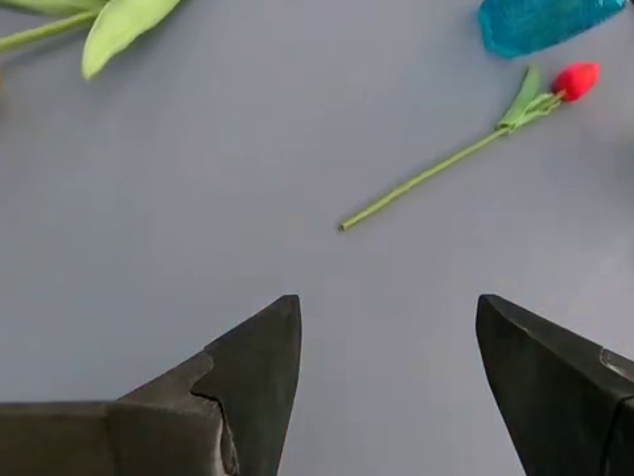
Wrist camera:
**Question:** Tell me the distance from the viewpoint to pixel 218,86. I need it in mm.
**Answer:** 233 millimetres

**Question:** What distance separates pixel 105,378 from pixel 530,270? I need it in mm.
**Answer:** 292 millimetres

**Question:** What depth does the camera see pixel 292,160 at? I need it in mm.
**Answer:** 244 millimetres

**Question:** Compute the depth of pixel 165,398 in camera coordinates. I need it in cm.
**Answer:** 6.0 centimetres

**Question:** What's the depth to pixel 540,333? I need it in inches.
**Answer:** 3.0 inches

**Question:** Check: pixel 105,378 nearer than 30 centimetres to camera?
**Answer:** yes

